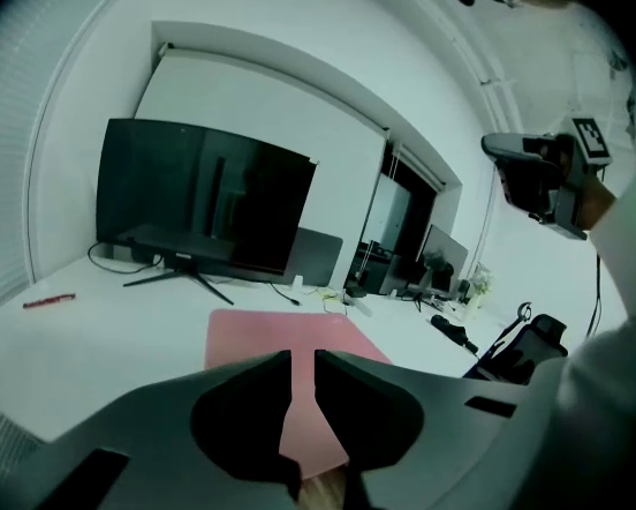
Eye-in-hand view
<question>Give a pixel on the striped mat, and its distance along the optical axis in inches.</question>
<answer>not visible</answer>
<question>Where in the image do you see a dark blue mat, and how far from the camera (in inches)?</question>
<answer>dark blue mat not visible</answer>
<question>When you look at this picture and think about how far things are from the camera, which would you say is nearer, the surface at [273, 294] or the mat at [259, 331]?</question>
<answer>mat at [259, 331]</answer>
